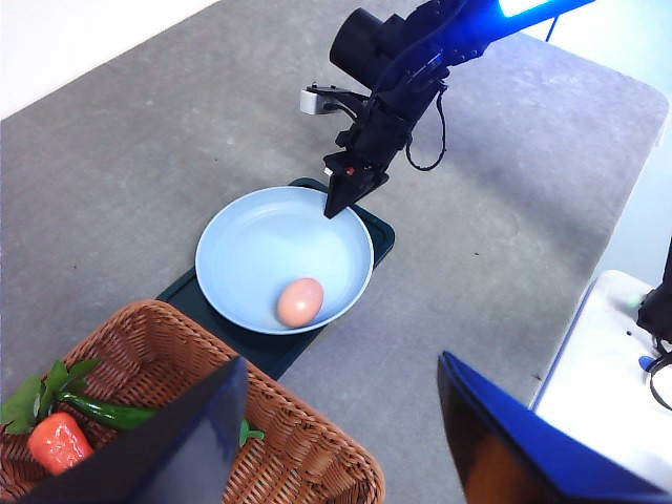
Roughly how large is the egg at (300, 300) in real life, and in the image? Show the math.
True size ≈ 5.2 cm
Edges: (300, 278), (300, 326)
Size in pixels = 326 − 278 = 48 px
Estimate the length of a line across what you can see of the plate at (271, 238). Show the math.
True size ≈ 20.5 cm
Edges: (199, 281), (370, 238)
Size in pixels = √((370 − 199)² + (281 − 238)²) = 176 px
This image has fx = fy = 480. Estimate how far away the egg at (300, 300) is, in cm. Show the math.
Distance = focal length × true size / size in pixels = 480 × 5.2 / 48 = 52.0 cm
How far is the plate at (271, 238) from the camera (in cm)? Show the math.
Distance = focal length × true size / size in pixels = 480 × 20.5 / 176 = 55.9 cm
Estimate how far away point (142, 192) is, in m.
0.639
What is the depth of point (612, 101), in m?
0.833
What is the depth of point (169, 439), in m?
0.082
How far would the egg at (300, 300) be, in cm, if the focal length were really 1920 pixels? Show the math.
Distance = focal length × true size / size in pixels = 1920 × 5.2 / 48 = 208.0 cm
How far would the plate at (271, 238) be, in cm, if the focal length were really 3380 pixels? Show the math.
Distance = focal length × true size / size in pixels = 3380 × 20.5 / 176 = 393.7 cm
